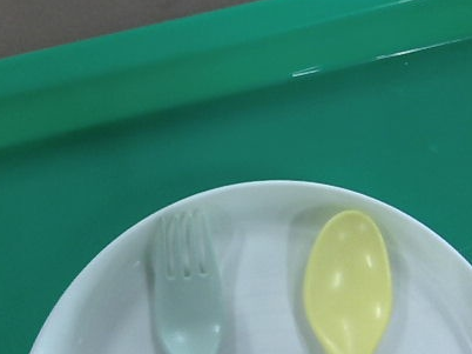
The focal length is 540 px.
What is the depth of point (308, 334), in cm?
20.7
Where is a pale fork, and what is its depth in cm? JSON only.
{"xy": [191, 312], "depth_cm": 20.1}
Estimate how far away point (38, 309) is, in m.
0.210
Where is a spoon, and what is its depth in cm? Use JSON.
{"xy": [350, 299], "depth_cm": 20.1}
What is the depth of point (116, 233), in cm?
21.6
